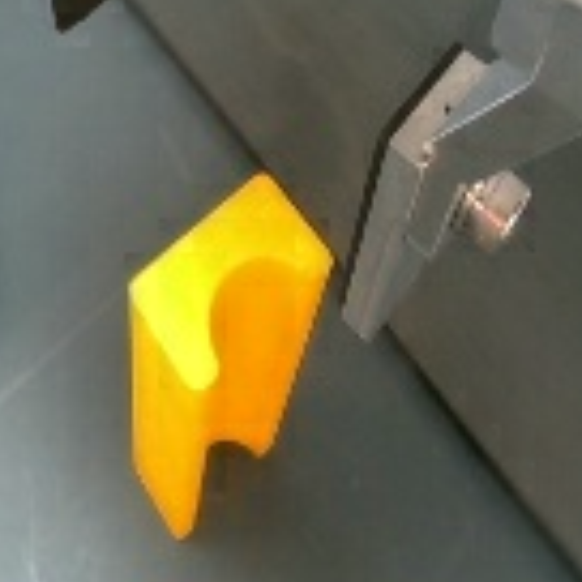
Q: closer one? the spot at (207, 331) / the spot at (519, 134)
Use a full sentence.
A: Of the spot at (207, 331) and the spot at (519, 134), the one in front from the camera's view is the spot at (519, 134).
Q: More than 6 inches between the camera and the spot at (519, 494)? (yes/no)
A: yes
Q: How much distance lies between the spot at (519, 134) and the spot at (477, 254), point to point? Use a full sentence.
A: The vector from the spot at (519, 134) to the spot at (477, 254) has a length of 6.7 inches.
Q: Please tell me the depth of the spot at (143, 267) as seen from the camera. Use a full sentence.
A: From the lens, the spot at (143, 267) is about 11.1 inches away.
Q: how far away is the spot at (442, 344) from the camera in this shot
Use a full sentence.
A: The distance between the lens and the spot at (442, 344) is 10.8 inches.
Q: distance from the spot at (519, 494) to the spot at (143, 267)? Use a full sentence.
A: Going straight from the spot at (519, 494) to the spot at (143, 267) covers 6.3 inches.
